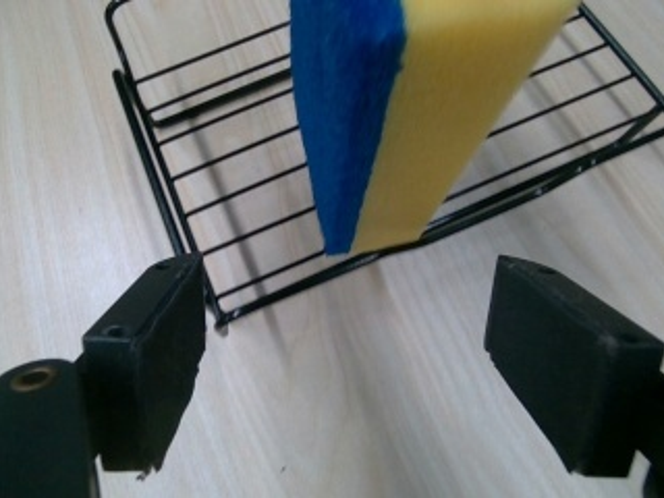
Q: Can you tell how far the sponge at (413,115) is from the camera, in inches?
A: 3.2
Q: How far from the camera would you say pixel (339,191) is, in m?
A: 0.109
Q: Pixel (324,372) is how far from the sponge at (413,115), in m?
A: 0.129
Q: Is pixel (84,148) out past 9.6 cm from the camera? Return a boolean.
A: True
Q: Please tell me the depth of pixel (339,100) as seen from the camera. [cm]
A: 8.3
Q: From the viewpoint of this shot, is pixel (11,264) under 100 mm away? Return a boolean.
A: False
